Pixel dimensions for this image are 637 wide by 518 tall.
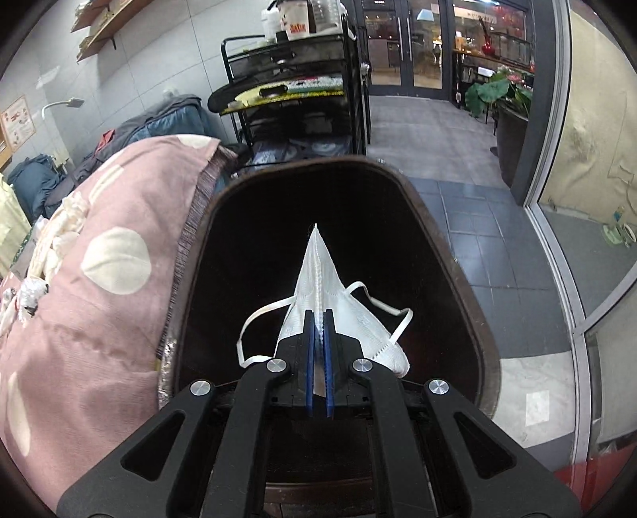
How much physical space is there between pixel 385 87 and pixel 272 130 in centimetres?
363.8

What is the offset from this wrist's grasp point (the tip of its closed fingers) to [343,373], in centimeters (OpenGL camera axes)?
(0.8, -0.5, 4.9)

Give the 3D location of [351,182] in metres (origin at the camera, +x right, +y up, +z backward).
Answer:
(0.038, 0.088, -0.275)

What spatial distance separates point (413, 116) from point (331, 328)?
10.389 ft

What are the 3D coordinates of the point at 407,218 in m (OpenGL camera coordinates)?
(0.082, 0.036, -0.216)

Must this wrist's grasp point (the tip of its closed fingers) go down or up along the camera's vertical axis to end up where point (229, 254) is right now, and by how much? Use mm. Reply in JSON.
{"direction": "up", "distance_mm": 41}

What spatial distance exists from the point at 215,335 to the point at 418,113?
131.36 inches

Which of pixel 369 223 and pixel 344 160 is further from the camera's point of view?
pixel 369 223

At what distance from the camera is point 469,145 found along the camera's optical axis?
1.886m

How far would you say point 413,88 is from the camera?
303.8 centimetres

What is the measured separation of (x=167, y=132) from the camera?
31.05 inches

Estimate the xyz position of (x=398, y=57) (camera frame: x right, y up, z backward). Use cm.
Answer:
(123.9, 313.5, -274.3)

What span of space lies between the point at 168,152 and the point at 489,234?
4.157ft

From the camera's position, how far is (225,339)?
206 millimetres

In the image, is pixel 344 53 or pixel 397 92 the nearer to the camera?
pixel 344 53

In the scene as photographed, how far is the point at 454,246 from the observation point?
0.984 metres

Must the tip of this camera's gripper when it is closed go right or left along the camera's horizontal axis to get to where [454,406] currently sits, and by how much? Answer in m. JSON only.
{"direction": "right", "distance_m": 0.040}

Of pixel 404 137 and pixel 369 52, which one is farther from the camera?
pixel 369 52

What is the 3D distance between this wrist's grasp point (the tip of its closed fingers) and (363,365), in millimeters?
52

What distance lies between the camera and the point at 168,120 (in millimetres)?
780

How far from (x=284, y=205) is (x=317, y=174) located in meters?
0.057

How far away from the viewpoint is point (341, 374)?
0.263ft

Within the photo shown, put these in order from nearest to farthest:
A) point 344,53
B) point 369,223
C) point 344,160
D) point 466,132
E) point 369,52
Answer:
1. point 344,160
2. point 369,223
3. point 344,53
4. point 466,132
5. point 369,52

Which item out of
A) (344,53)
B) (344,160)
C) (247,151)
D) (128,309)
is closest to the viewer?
(128,309)

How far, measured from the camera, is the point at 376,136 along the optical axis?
2.121m

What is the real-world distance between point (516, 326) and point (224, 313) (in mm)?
973

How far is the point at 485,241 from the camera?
96.5cm
